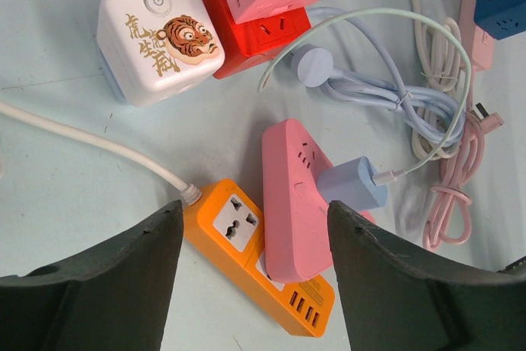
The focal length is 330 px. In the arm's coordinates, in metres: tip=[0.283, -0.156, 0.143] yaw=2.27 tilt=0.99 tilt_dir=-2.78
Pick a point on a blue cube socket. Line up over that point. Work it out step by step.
Blue cube socket: at (516, 8)
Going straight down, the gripper lands at: (189, 198)
Offset right in the image ~ 0.369 m
Offset up in the image ~ 0.211 m
Image right, in the arm's axes = (cos(yaw), sin(yaw)) = (cos(2.27), sin(2.27)) = (-0.644, 0.765)
Image up, in the arm's axes = (-sin(yaw), cos(yaw)) = (-0.765, -0.644)
Move = offset right * image right + offset up * image up = 0.369 * (-0.644, 0.765) + 0.211 * (-0.765, -0.644) = (-0.399, 0.146) m
Goal = tip + move = (0.283, -0.156) + (-0.399, 0.146) = (-0.116, -0.010) m
Length of the move = sqrt((-0.399)**2 + 0.146**2) = 0.425 m
Lined up before moving (within 0.02 m)? 0.425 >= 0.02, so no
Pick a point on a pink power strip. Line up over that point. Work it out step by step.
Pink power strip: at (295, 160)
Going straight down, the gripper lands at: (189, 198)
Offset right in the image ~ 0.083 m
Offset up in the image ~ 0.031 m
Image right, in the arm's axes = (cos(yaw), sin(yaw)) = (cos(2.27), sin(2.27)) = (-0.644, 0.765)
Image up, in the arm's axes = (-sin(yaw), cos(yaw)) = (-0.765, -0.644)
Move = offset right * image right + offset up * image up = 0.083 * (-0.644, 0.765) + 0.031 * (-0.765, -0.644) = (-0.077, 0.044) m
Goal = tip + move = (0.283, -0.156) + (-0.077, 0.044) = (0.206, -0.112) m
Length of the move = sqrt((-0.077)**2 + 0.044**2) = 0.089 m
Lined up before moving (within 0.02 m)? 0.089 >= 0.02, so no
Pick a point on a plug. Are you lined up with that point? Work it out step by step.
Plug: at (254, 40)
Going straight down, the gripper lands at: (189, 198)
Offset right in the image ~ 0.024 m
Offset up in the image ~ 0.101 m
Image right, in the arm's axes = (cos(yaw), sin(yaw)) = (cos(2.27), sin(2.27)) = (-0.644, 0.765)
Image up, in the arm's axes = (-sin(yaw), cos(yaw)) = (-0.765, -0.644)
Move = offset right * image right + offset up * image up = 0.024 * (-0.644, 0.765) + 0.101 * (-0.765, -0.644) = (-0.093, -0.047) m
Goal = tip + move = (0.283, -0.156) + (-0.093, -0.047) = (0.190, -0.203) m
Length of the move = sqrt((-0.093)**2 + (-0.047)**2) = 0.104 m
Lined up (within 0.02 m)? 0.104 >= 0.02, so no
